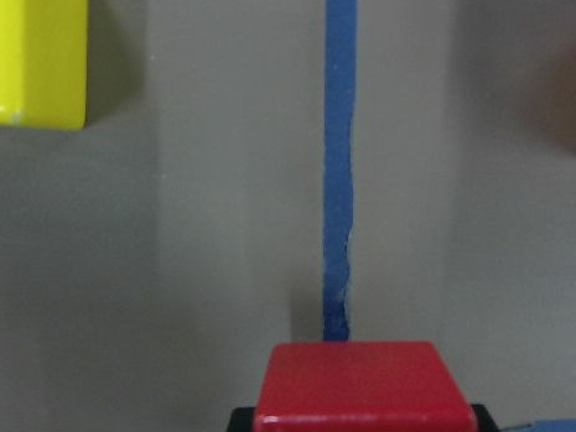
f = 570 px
the surface at <379, 194> observed depth (m) = 0.19
the red block seen at <363, 416> observed depth (m) = 0.13
the surface at <342, 363> observed depth (m) = 0.15
the surface at <302, 280> observed depth (m) = 0.19
the surface at <471, 136> observed depth (m) = 0.19
